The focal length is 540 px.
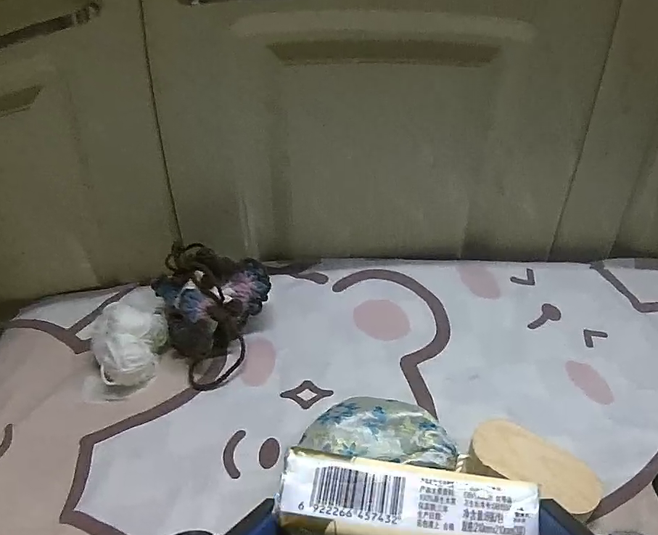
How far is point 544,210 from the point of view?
1.562ft

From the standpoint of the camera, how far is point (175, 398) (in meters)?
0.386

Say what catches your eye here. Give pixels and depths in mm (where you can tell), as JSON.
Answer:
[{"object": "white yarn ball", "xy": [125, 341], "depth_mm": 384}, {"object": "barcode label", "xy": [405, 523], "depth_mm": 126}, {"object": "cartoon-printed mat", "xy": [484, 348], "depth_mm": 413}, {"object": "oval wooden box", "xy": [535, 472]}, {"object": "blue-green brocade pouch", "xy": [379, 435], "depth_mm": 316}, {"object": "cream cabinet doors", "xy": [383, 131], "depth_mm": 425}]

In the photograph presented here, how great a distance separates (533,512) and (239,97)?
0.359 m

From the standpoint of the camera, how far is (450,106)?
16.21 inches

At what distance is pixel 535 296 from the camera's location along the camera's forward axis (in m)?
0.457

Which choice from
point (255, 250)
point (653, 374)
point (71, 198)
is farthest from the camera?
point (255, 250)

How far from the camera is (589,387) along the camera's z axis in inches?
14.92

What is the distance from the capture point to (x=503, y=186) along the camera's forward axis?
46.0 centimetres

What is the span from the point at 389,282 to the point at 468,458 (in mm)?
189

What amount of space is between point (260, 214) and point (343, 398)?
180 mm

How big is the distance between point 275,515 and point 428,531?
1.60 inches

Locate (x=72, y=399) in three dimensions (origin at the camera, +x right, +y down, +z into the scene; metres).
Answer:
(-0.207, 0.093, 0.391)

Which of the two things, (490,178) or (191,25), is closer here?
(191,25)

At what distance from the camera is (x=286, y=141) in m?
0.426

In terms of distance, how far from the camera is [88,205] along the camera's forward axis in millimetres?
443

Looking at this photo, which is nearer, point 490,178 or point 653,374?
point 653,374

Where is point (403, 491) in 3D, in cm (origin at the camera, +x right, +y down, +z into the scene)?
(1.9, 5.8, 13.2)
